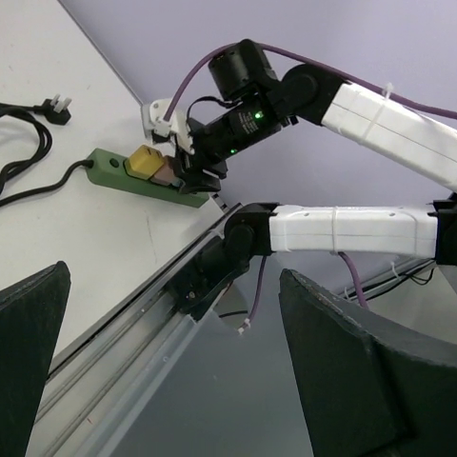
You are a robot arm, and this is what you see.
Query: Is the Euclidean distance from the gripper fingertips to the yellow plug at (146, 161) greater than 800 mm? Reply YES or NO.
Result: NO
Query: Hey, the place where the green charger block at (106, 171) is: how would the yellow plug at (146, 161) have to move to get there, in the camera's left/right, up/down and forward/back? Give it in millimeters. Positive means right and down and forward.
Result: [-55, +17, -14]
